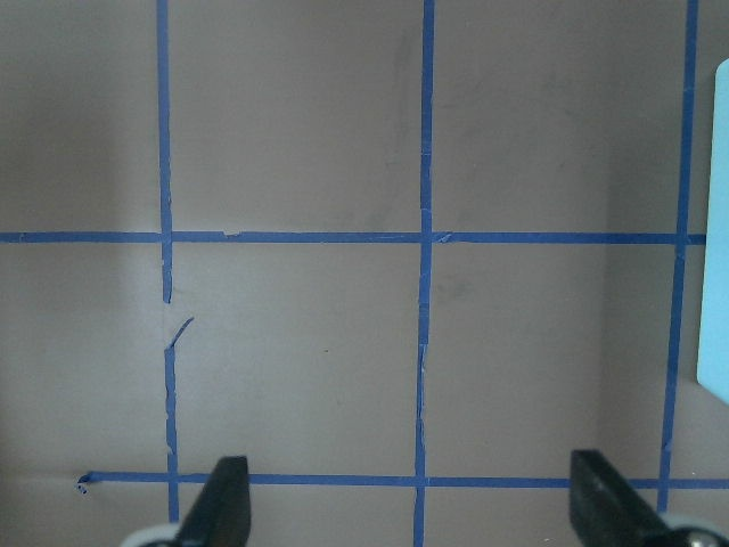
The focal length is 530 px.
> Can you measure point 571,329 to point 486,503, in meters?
Looks like 0.191 meters.
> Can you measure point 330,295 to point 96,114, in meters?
Looks like 0.279 meters.
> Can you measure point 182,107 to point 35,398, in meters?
Looks like 0.323 meters.
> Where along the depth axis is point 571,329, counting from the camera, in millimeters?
Roughly 506 millimeters.
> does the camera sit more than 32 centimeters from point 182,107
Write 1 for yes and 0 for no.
1
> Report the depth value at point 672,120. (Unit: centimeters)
That's 48.4 centimeters.
